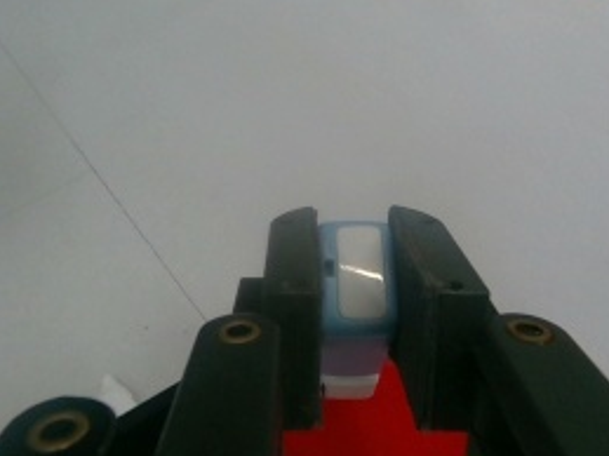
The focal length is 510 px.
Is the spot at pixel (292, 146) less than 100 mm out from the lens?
no
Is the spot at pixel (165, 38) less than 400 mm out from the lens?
yes
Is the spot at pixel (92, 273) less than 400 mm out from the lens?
yes
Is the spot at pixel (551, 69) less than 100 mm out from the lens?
no
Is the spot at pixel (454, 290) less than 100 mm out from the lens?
yes
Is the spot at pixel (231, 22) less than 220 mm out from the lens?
no
